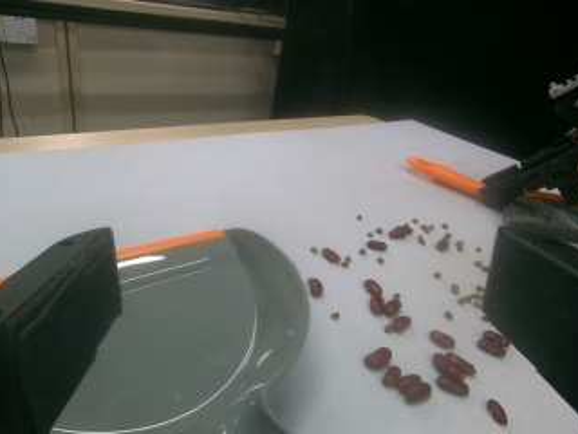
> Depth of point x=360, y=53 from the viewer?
55.5 inches.
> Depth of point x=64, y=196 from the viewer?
11.8 inches.
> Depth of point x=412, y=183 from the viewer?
18.1 inches.
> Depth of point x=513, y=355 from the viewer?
9.5 inches.
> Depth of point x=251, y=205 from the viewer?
13.5 inches.
